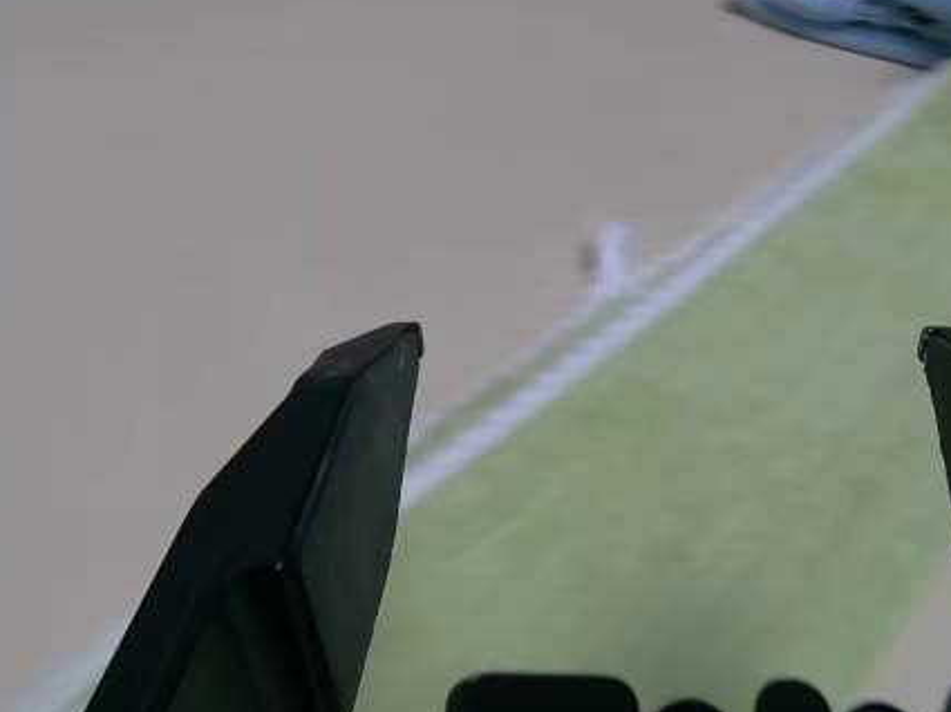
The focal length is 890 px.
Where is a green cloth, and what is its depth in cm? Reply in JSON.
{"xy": [766, 457], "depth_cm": 25.2}
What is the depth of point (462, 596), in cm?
21.0
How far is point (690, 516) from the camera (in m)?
0.234
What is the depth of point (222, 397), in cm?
25.7
